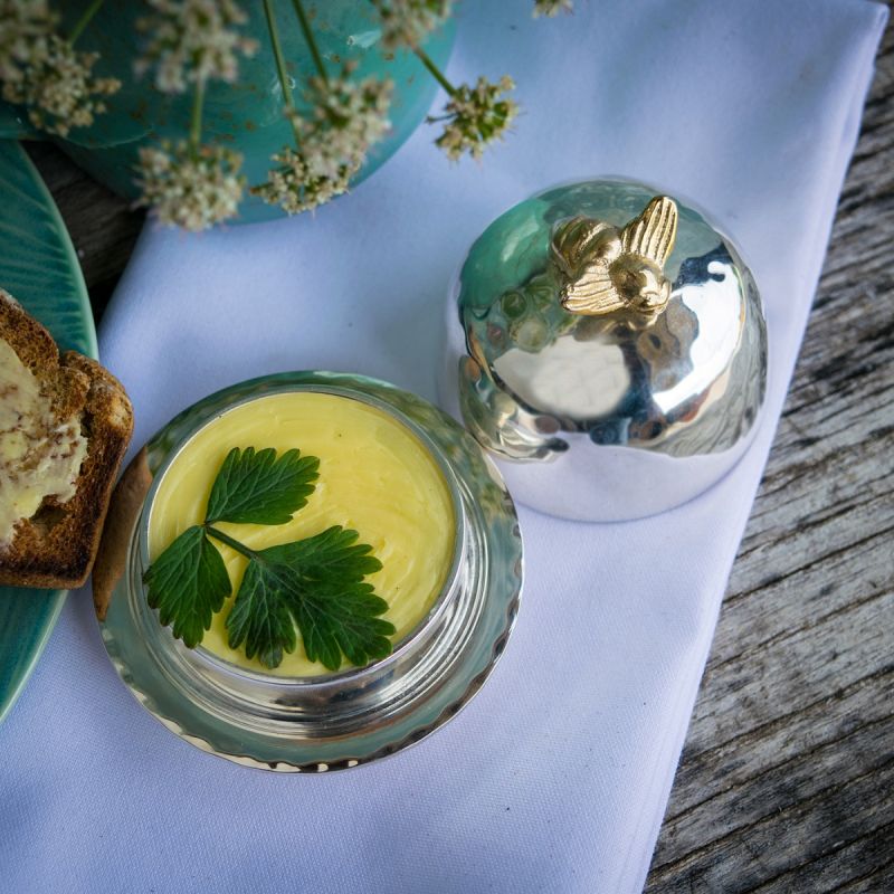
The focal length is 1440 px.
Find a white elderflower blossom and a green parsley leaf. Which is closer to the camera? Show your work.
White elderflower blossom: pixel (327, 142), depth ≈ 34.3 cm
Green parsley leaf: pixel (312, 602), depth ≈ 39.3 cm
Compare the depths: 34.3 < 39.3
Closer: white elderflower blossom
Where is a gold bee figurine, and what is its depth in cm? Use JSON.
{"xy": [617, 262], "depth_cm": 38.6}
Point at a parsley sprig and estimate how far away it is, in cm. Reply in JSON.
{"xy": [273, 572], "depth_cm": 39.6}
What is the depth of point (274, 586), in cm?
39.5
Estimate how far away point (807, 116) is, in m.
0.50
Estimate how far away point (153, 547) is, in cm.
40.8
